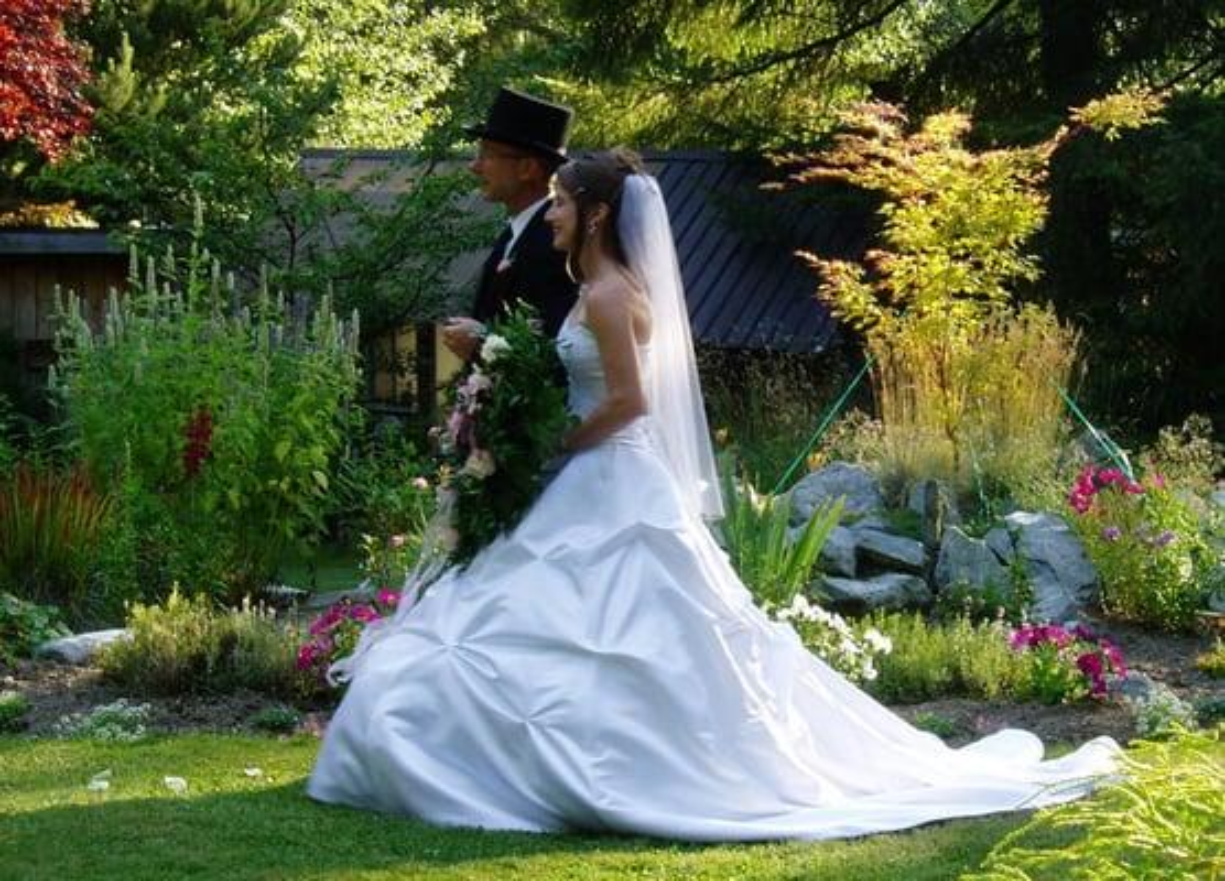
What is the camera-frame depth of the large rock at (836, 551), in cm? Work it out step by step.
Edges: (839, 525), (839, 576)
Real span across the view ≈ 25.1 cm
Span in the image = 576 - 525 = 51 px
Focal length ≈ 2200 px
Distance = focal length · real span / span in the image = 2200 · 25.1 / 51 = 1082.7 cm
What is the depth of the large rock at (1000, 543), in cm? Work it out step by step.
Edges: (988, 529), (1014, 557)
Real span across the view ≈ 18.6 cm
Span in the image = √((1014 - 988)² + (557 - 529)²) = 38 px
Distance = focal length · real span / span in the image = 2200 · 18.6 / 38 = 1076.8 cm
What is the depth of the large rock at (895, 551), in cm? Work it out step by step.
Edges: (856, 545), (928, 556)
Real span across the view ≈ 36.3 cm
Span in the image = √((928 - 856)² + (556 - 545)²) = 73 px
Distance = focal length · real span / span in the image = 2200 · 36.3 / 73 = 1094.0 cm
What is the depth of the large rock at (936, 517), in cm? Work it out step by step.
Edges: (913, 483), (940, 540)
Real span across the view ≈ 32.9 cm
Span in the image = √((940 - 913)² + (540 - 483)²) = 63 px
Distance = focal length · real span / span in the image = 2200 · 32.9 / 63 = 1148.9 cm
